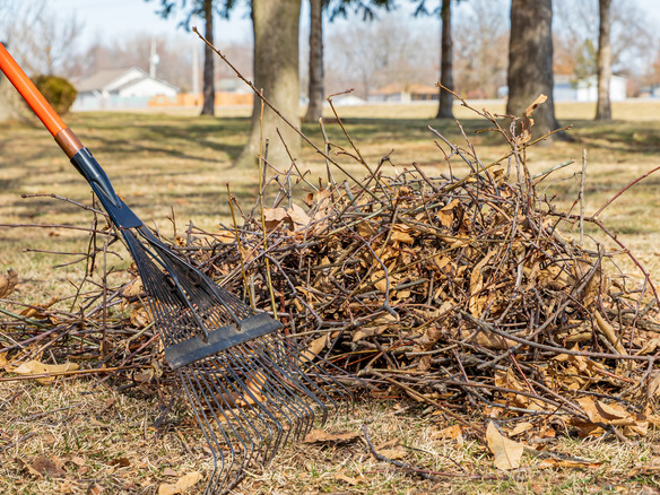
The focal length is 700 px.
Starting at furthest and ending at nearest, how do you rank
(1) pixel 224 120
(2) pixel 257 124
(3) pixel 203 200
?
(1) pixel 224 120, (2) pixel 257 124, (3) pixel 203 200

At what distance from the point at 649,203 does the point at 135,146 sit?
999 centimetres

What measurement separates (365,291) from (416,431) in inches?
21.9

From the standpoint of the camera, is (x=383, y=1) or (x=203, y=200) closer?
(x=203, y=200)

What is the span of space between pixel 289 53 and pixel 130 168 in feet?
10.9

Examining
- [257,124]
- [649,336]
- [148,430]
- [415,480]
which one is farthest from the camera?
[257,124]

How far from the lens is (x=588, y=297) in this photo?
7.79 feet

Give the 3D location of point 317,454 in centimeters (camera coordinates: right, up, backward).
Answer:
(-4, -61, -207)

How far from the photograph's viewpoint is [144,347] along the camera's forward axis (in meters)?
2.57

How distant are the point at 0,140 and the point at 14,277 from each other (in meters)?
11.3

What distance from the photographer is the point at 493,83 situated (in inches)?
3101

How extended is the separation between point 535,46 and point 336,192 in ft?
33.0

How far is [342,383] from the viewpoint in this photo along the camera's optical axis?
2.44m

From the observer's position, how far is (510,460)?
6.44 ft

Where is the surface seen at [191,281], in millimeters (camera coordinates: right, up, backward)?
(-461, -115, -2350)

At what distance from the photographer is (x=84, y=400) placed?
8.17 ft

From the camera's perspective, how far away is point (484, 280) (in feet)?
8.32

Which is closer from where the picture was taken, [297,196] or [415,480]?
[415,480]

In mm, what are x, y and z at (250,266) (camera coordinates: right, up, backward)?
(-298, -70, -2631)

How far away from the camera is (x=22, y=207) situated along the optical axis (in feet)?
24.8

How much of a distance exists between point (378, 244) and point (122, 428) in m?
1.08

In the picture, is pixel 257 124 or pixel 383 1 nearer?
pixel 257 124

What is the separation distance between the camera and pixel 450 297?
2.56 m
